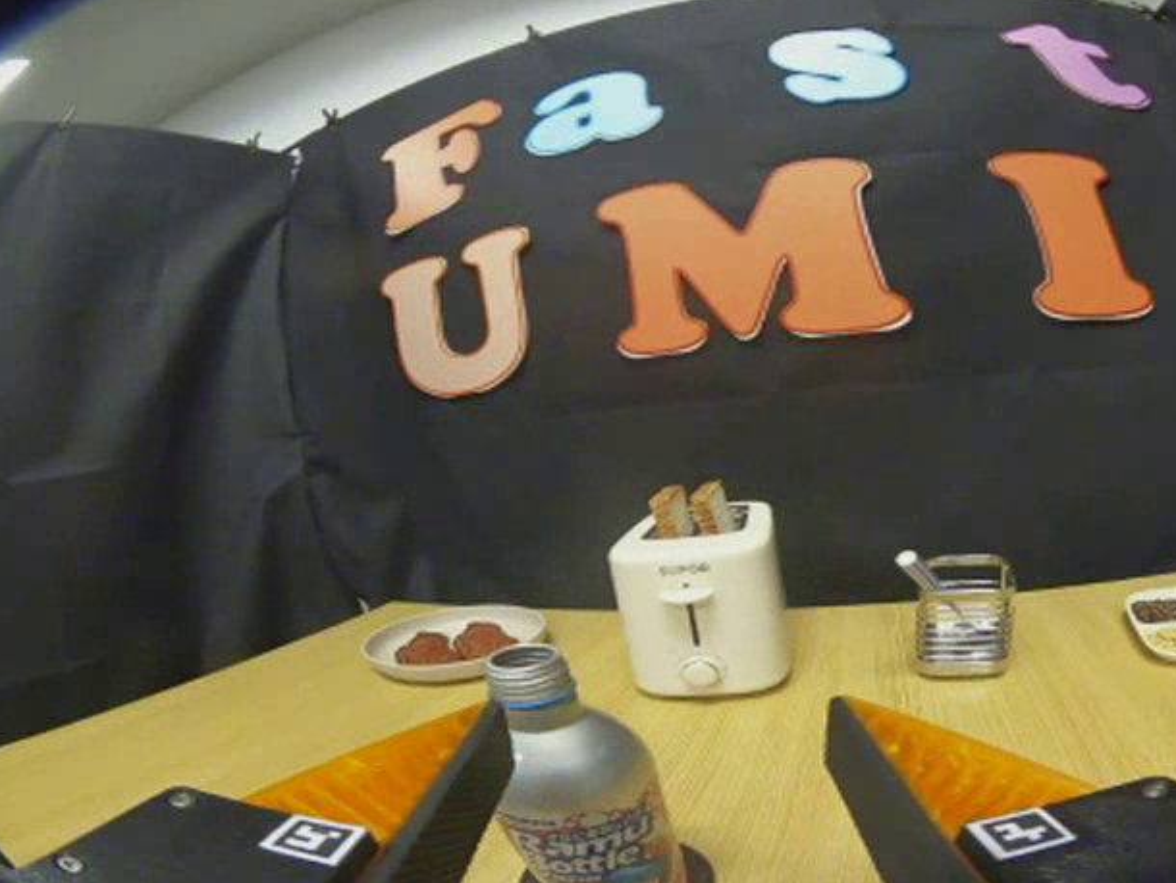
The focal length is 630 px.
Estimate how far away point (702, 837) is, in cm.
30.7
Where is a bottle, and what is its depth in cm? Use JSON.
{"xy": [585, 808], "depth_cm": 19.7}
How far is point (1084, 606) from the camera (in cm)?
51.1
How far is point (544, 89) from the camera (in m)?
0.786
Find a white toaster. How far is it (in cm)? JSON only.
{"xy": [696, 581], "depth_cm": 47.8}
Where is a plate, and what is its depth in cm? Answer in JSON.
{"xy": [448, 619], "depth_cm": 77.3}
